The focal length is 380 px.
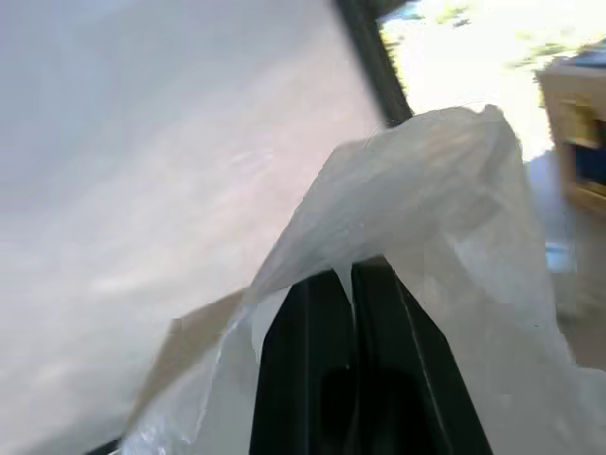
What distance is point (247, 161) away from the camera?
61.0 centimetres

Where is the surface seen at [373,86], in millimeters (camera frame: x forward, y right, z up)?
(606, 118, 233)

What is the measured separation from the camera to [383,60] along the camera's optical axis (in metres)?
0.592

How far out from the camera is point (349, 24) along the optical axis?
56.2cm

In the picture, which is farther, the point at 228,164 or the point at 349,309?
the point at 228,164

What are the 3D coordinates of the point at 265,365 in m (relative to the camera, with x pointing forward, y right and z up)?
(0.063, -0.006, -0.023)

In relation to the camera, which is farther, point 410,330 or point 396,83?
point 396,83

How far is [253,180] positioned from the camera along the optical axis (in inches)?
24.41

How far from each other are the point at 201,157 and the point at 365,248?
55.7cm

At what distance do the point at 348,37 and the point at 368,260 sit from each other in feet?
1.902

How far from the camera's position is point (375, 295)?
7.1 cm

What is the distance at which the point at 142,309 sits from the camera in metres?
0.666

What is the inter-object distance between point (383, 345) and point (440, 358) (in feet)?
0.034

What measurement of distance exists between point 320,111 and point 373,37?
0.137 m

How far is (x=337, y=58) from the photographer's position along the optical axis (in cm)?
57.9

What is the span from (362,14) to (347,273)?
586 mm

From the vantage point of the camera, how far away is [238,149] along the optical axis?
602 millimetres

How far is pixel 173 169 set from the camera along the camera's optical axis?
0.599 m

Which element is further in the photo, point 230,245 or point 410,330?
point 230,245

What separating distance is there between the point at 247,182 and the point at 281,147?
0.081 metres

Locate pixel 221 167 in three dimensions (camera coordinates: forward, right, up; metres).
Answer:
(0.608, -0.130, 0.101)
